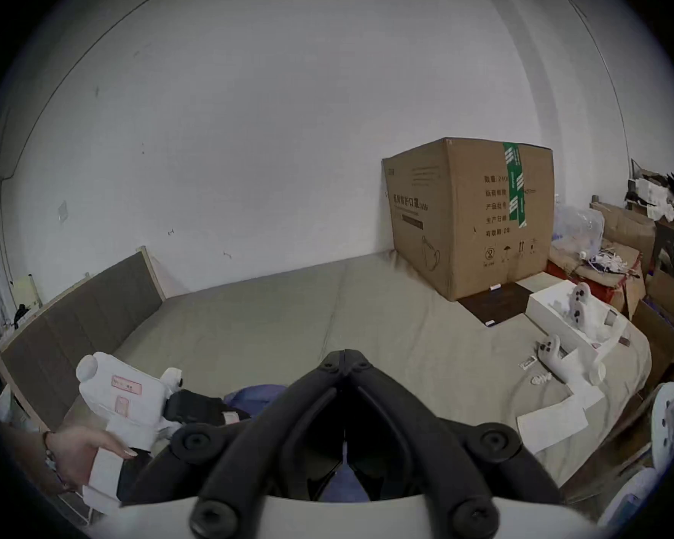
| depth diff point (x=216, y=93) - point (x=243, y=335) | 10.7cm |
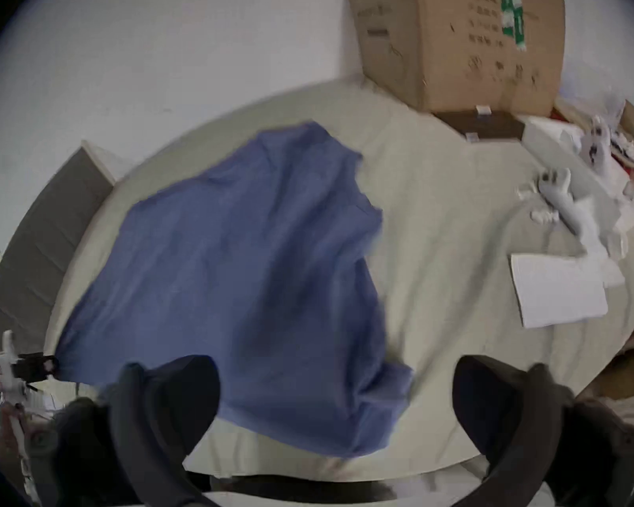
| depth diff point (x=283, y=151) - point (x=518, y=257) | 21.9cm |
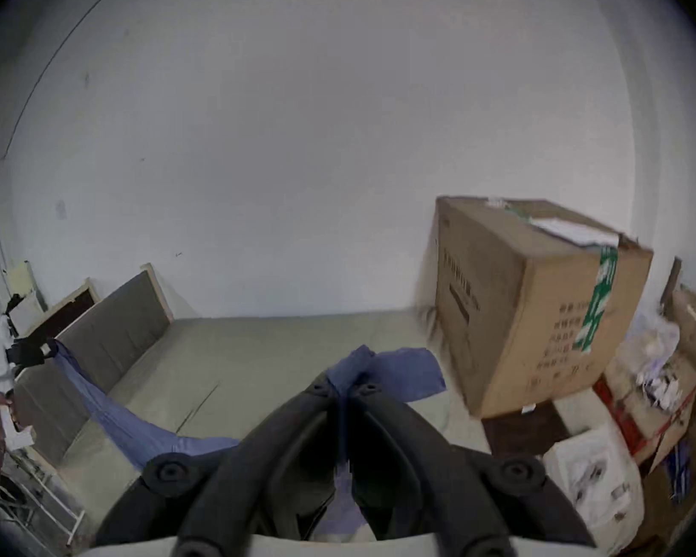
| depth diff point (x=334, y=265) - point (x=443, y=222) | 15.8cm |
